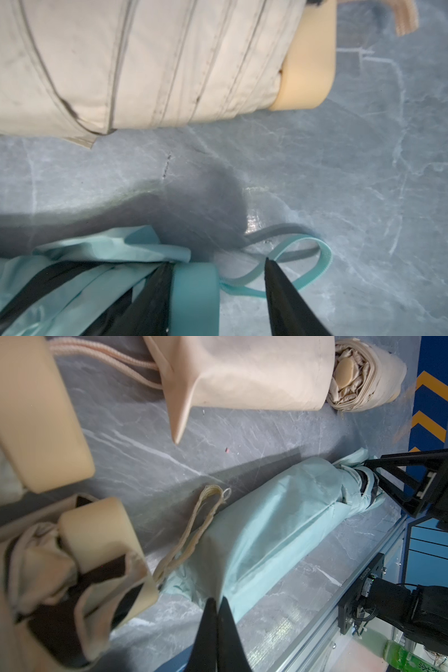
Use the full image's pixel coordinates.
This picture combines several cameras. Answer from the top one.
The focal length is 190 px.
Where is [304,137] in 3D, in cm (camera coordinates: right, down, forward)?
(4.9, -1.7, 11.5)

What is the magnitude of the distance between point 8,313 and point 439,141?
0.787 ft

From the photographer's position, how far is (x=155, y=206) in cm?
11.2

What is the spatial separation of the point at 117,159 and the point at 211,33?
0.080 m

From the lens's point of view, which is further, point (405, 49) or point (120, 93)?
point (405, 49)

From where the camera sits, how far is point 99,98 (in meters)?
0.063

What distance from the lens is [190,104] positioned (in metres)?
0.071

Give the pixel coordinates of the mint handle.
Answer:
[194, 291]

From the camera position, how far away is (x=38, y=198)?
4.08 inches

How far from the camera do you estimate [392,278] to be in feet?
0.462

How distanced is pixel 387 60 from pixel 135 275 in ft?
0.580

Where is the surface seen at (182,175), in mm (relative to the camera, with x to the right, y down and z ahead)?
(-25, 4, 111)

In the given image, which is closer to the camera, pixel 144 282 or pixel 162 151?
pixel 144 282

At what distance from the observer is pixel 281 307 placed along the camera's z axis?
7.3 centimetres

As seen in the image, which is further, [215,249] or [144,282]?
[215,249]

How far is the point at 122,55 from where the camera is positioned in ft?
0.195

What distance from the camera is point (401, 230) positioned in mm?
135

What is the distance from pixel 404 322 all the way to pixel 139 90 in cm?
23.2
